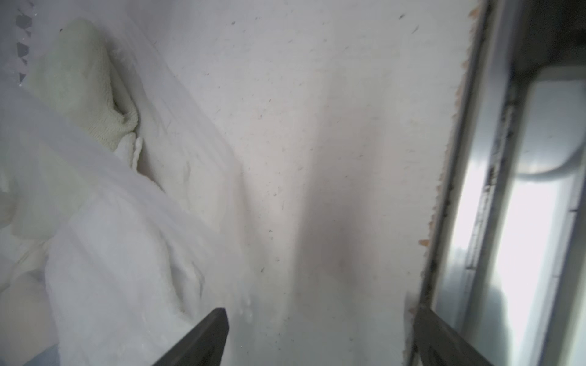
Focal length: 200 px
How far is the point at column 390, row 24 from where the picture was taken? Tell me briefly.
Maybe 115 millimeters.
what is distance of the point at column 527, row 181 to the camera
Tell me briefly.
Roughly 89 millimeters.
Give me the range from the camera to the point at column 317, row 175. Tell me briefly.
128 millimeters from the camera.
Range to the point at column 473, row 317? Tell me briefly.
92 millimeters, roughly.
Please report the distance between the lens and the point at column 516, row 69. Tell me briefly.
Roughly 89 millimeters.
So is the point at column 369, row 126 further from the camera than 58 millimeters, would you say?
yep
